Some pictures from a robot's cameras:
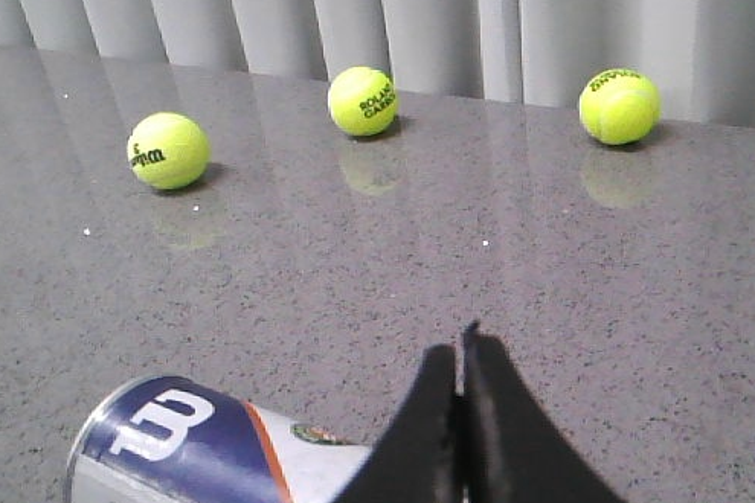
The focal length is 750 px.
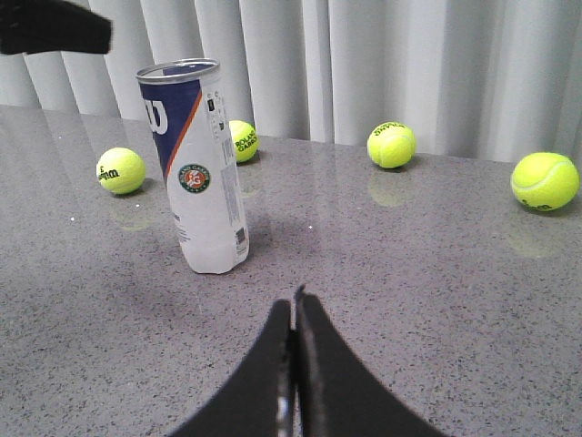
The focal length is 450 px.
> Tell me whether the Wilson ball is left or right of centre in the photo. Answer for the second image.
right
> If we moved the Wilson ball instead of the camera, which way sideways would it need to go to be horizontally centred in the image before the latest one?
left
